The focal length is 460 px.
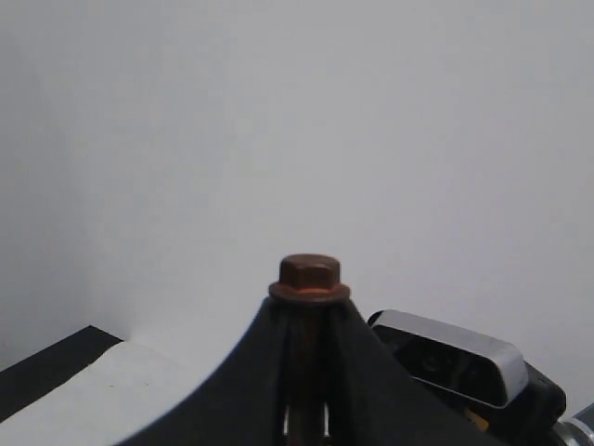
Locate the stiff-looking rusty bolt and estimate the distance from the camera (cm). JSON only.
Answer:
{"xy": [308, 275], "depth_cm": 10.7}

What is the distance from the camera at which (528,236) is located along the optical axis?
552 millimetres

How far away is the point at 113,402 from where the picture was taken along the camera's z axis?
62.6 cm

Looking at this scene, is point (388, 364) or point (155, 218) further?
point (155, 218)

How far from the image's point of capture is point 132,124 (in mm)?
657

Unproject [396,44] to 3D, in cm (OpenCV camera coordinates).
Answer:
(11.7, -18.8, 54.4)

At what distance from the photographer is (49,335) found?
30.54 inches

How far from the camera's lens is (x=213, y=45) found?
602mm

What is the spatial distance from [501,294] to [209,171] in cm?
41.5

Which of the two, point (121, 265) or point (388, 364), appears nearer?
point (388, 364)

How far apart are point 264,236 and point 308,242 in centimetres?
6.4

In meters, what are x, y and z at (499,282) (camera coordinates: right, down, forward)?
(0.250, 0.099, 0.572)

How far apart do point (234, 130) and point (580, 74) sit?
1.351 feet

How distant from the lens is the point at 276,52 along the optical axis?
583 millimetres

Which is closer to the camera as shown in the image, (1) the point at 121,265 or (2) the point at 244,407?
(2) the point at 244,407

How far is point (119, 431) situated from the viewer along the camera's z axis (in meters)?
0.59

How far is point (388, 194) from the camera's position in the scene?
0.58 meters

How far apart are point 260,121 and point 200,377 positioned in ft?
1.36
